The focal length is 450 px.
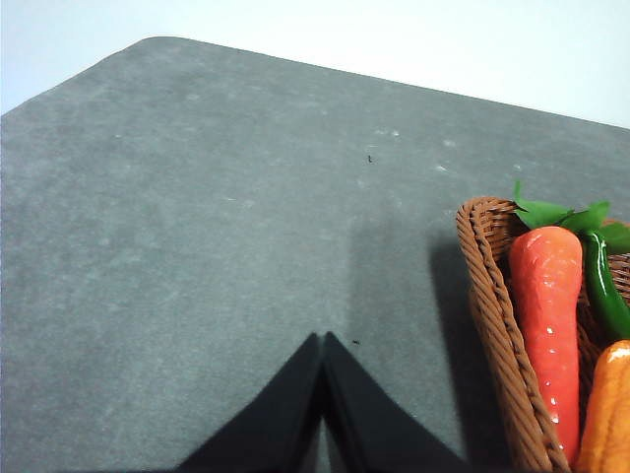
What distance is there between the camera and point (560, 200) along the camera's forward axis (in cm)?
47.3

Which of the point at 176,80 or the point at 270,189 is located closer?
the point at 270,189

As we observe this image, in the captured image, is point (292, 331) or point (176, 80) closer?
point (292, 331)

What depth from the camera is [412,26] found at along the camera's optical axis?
0.663m

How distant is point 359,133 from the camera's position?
1.719ft

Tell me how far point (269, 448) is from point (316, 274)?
24.4 cm

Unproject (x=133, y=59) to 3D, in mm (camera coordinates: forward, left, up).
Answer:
(593, 256, 232)

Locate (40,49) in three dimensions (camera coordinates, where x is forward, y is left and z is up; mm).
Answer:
(728, 466, 303)

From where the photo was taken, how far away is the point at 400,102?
0.639 m

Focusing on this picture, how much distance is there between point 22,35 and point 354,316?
76.3 cm

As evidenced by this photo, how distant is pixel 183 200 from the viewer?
14.12 inches

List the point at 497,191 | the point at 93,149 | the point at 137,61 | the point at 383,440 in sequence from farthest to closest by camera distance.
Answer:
the point at 137,61
the point at 497,191
the point at 93,149
the point at 383,440

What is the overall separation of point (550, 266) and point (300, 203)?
0.202 metres

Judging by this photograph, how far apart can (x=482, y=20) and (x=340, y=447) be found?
70.1 cm

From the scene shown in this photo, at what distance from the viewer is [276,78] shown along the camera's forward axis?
24.85 inches

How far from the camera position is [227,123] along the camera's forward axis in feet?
1.590

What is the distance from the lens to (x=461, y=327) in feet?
0.980

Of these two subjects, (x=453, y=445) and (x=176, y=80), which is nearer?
(x=453, y=445)

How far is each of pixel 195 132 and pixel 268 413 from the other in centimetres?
41.4

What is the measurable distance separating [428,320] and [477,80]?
1.735 feet

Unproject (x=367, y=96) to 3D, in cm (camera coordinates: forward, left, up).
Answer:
(63.9, -5.7, 20.0)

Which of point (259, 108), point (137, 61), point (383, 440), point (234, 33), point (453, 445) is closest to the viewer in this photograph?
point (383, 440)

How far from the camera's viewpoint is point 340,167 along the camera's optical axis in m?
0.451
